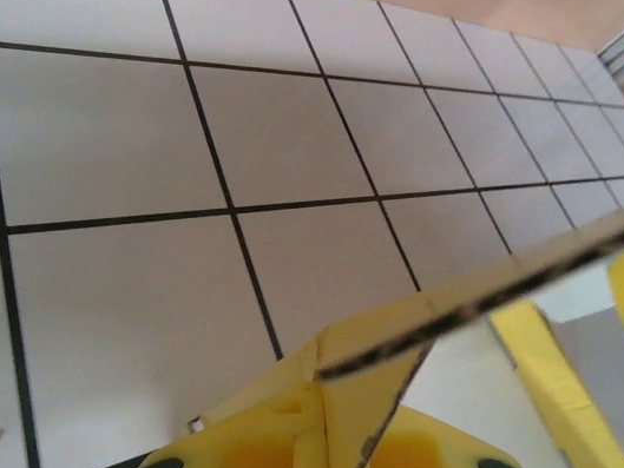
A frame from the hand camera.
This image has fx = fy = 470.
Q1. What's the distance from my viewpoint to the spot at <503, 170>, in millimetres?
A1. Approximately 381 millimetres.

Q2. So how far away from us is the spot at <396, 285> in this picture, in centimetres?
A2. I'd say 26.8 centimetres.

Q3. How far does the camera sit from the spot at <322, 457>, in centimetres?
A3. Close to 6.3 centimetres.

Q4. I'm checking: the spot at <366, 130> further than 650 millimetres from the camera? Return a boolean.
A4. False

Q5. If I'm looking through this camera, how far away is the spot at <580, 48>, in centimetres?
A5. Depth: 61.3 centimetres.

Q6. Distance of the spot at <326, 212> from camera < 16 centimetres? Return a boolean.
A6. False

